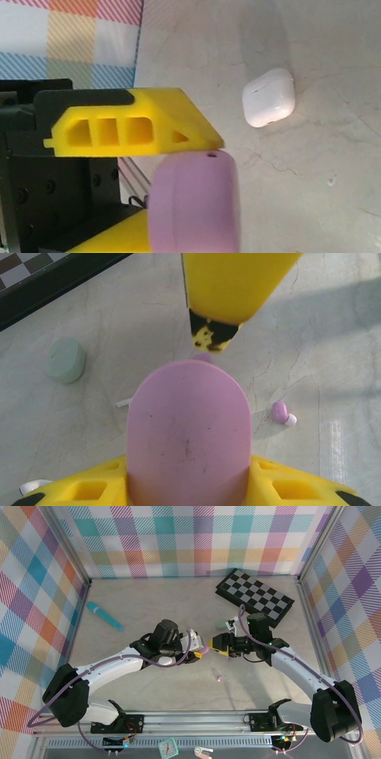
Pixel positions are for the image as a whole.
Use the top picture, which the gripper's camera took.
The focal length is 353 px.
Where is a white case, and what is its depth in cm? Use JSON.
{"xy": [268, 97], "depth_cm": 30.5}
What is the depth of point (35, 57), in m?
0.659
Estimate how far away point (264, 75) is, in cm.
31.4
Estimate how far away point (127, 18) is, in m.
0.708
